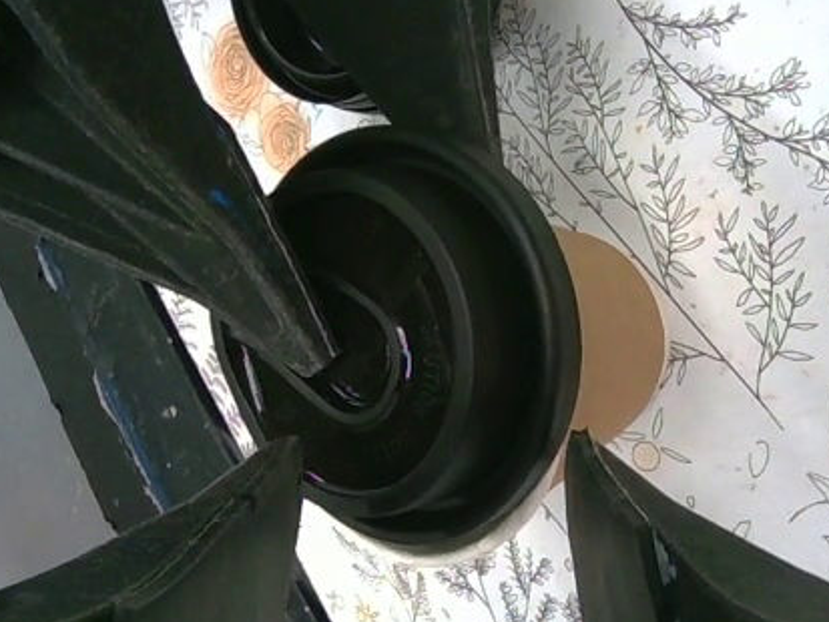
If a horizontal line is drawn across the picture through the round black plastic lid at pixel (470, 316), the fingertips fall below it.
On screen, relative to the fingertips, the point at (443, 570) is lower.
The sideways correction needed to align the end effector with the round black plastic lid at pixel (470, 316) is 0.7 cm right.
